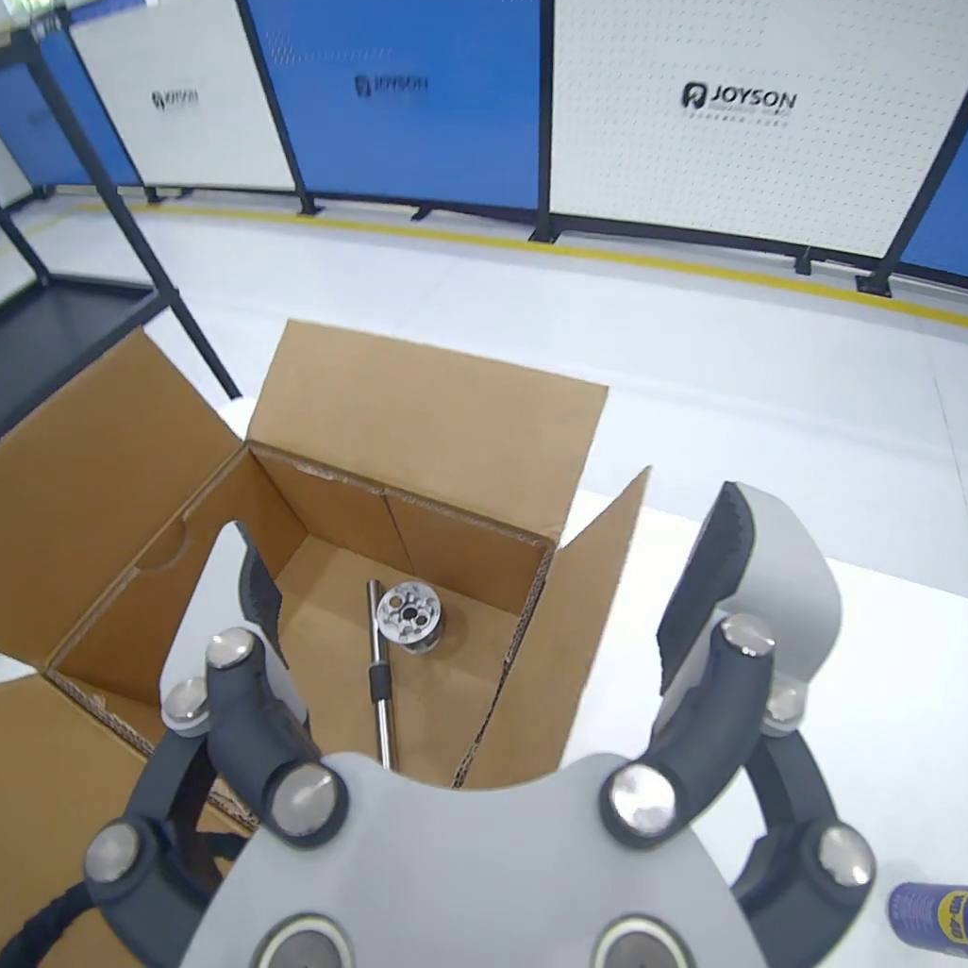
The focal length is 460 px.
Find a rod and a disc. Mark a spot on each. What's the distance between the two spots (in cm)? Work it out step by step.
Rod: at (379, 675), depth: about 41.6 cm
Disc: at (410, 616), depth: about 43.7 cm
Gap across the image: about 5.1 cm
Depth gap = 43.7 - 41.6 = 2.1 cm
Distance = sqrt(gap across the image^2 + depth gap^2) = sqrt(5.1^2 + 2.1^2) = 5.5 cm
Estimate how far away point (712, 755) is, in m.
0.066
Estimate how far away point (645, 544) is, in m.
0.498
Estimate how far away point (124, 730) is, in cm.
29.7
